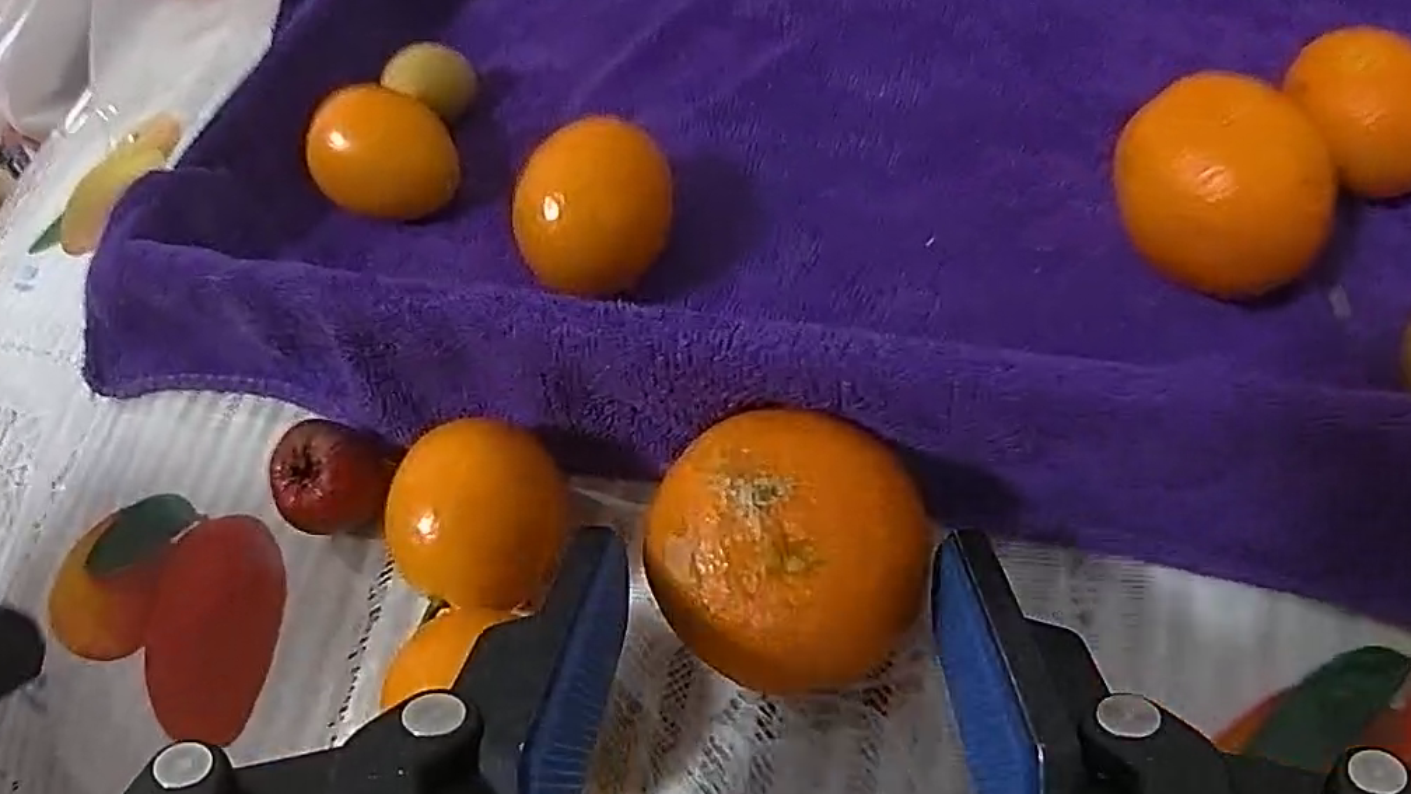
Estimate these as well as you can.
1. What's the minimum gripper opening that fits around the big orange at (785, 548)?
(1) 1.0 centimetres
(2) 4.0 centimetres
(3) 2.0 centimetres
(2) 4.0 centimetres
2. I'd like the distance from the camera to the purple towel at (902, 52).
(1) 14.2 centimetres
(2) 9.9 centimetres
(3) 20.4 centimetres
(3) 20.4 centimetres
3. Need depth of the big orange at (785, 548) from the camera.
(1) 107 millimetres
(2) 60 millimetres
(1) 107 millimetres
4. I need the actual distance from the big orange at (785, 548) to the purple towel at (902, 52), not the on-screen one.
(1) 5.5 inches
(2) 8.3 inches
(1) 5.5 inches
